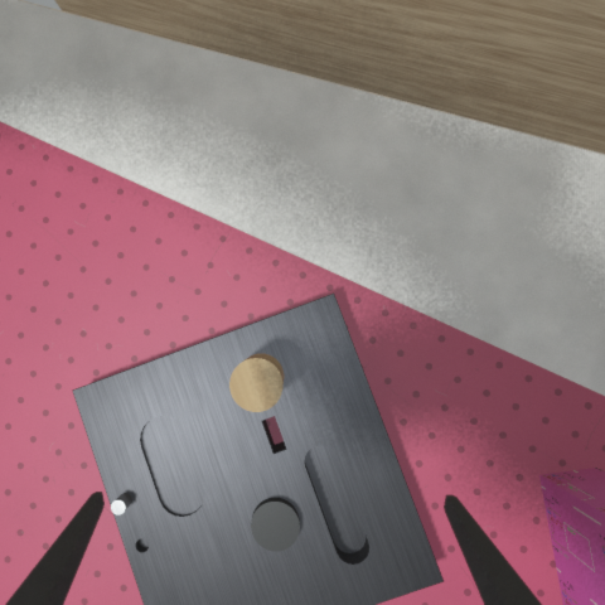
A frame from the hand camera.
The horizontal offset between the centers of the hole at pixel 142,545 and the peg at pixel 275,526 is 8.5 cm.
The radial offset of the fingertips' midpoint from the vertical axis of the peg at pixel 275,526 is 7.2 cm.
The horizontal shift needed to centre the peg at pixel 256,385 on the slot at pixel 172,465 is 7.9 cm.
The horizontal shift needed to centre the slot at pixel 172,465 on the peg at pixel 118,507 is 3.7 cm.
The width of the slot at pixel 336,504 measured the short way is 2.1 cm.
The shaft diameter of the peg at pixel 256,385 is 2.9 cm.
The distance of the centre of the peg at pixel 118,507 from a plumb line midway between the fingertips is 11.7 cm.
